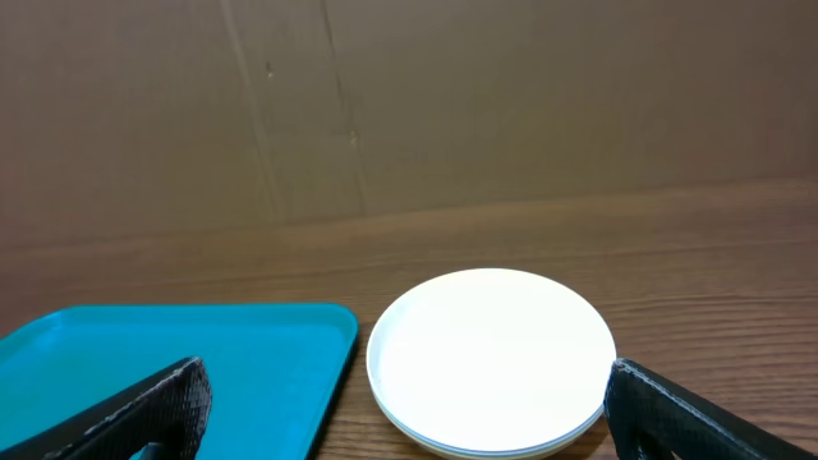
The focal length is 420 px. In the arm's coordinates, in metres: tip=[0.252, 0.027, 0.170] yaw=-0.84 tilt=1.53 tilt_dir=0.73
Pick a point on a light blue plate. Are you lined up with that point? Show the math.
Light blue plate: pixel (274, 349)
Going straight down, the gripper lands: below the image
Offset right in the image ≈ -0.155 m
Offset up in the image ≈ 0.229 m
Image right, in the arm's axes = (cos(yaw), sin(yaw)) = (cos(-0.84), sin(-0.84)) = (0.667, -0.745)
Image up, in the arm's axes = (-sin(yaw), cos(yaw)) = (0.745, 0.667)
Move = offset right * image right + offset up * image up = -0.155 * (0.667, -0.745) + 0.229 * (0.745, 0.667) = (0.067, 0.268) m
Goal = tip + move = (0.252, 0.027) + (0.067, 0.268) = (0.319, 0.295) m
Distance to move = sqrt(0.067^2 + 0.268^2) = 0.276 m
Lined up (within 0.02 m)? 0.276 >= 0.02, so no
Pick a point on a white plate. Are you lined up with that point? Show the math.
White plate: pixel (492, 350)
Going straight down, the gripper lands: below the image
Offset right in the image ≈ 0.045 m
Offset up in the image ≈ 0.196 m
Image right, in the arm's axes = (cos(yaw), sin(yaw)) = (cos(-0.84), sin(-0.84)) = (0.667, -0.745)
Image up, in the arm's axes = (-sin(yaw), cos(yaw)) = (0.745, 0.667)
Move = offset right * image right + offset up * image up = 0.045 * (0.667, -0.745) + 0.196 * (0.745, 0.667) = (0.176, 0.097) m
Goal = tip + move = (0.252, 0.027) + (0.176, 0.097) = (0.428, 0.124) m
Distance to move = sqrt(0.176^2 + 0.097^2) = 0.201 m
Lined up (within 0.02 m)? 0.201 >= 0.02, so no
